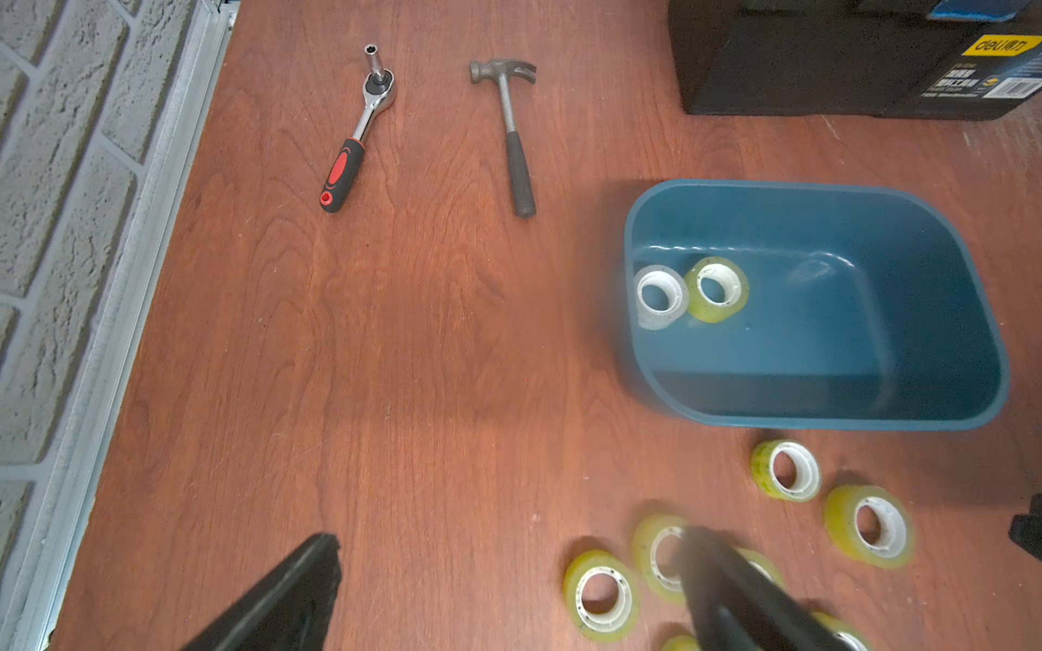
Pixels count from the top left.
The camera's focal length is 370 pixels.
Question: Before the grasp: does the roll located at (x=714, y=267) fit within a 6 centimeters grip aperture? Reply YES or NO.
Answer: YES

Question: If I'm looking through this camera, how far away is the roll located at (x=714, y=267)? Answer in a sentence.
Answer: I'd estimate 29.8 centimeters.

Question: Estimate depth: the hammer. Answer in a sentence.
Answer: It's roughly 36.6 centimeters from the lens.

